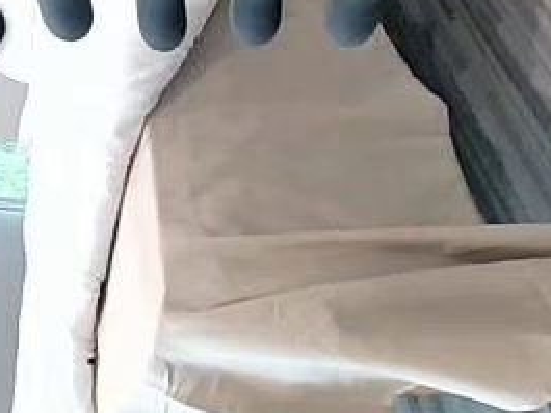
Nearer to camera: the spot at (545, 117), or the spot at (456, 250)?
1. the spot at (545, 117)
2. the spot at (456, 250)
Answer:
2. the spot at (456, 250)
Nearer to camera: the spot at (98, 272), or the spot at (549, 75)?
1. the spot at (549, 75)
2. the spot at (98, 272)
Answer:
2. the spot at (98, 272)
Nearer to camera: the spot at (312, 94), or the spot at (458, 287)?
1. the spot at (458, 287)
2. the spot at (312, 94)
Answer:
1. the spot at (458, 287)
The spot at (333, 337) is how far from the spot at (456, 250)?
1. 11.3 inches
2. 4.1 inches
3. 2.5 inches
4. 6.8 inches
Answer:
4. 6.8 inches
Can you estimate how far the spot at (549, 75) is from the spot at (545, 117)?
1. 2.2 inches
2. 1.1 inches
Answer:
1. 2.2 inches
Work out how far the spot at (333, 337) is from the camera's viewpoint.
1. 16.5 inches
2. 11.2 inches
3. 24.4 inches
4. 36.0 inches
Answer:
3. 24.4 inches
